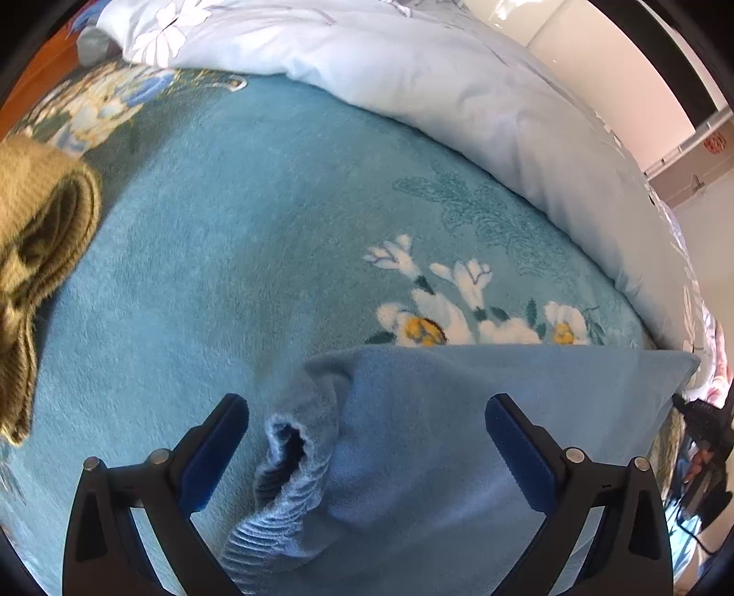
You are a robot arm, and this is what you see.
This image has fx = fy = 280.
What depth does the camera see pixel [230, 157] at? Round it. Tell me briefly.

Looking through the camera, pixel [230, 157] is about 16cm away.

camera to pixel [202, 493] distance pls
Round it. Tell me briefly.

Measured from the camera, pixel [202, 493] is 6cm away.

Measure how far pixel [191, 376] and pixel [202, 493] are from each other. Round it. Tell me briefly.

The 3D distance between pixel [191, 376] and pixel [202, 493] comes to 7cm.

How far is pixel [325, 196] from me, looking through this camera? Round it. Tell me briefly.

The depth of pixel [325, 196] is 17cm.

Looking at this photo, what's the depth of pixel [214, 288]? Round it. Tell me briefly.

The z-distance from the camera to pixel [214, 288] is 13cm.

